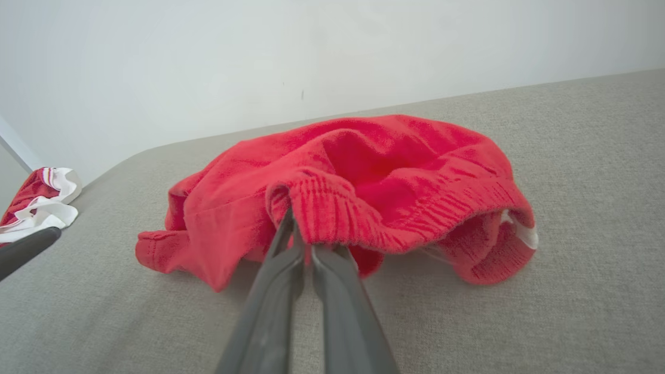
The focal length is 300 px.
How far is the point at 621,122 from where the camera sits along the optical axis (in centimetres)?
24.5

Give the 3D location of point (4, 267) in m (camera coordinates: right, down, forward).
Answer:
(-0.186, 0.045, 0.147)

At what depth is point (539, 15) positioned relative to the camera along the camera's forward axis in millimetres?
409

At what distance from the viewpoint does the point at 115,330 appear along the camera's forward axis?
0.726 feet

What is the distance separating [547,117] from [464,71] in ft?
0.75

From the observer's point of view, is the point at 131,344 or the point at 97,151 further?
the point at 97,151

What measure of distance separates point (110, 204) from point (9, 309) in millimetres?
179

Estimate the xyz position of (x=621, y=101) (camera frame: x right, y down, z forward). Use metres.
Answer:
(0.260, -0.077, 0.270)

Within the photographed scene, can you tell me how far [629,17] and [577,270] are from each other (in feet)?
1.37

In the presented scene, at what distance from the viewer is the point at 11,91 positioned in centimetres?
77.4

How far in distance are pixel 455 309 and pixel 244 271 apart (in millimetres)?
151

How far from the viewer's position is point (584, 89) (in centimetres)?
30.6

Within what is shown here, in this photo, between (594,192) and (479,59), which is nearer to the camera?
(594,192)

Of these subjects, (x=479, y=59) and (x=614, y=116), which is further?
(x=479, y=59)

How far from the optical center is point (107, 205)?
429 mm

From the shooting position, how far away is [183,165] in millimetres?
469

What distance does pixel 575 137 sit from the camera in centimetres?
24.4

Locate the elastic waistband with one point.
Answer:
(367,221)
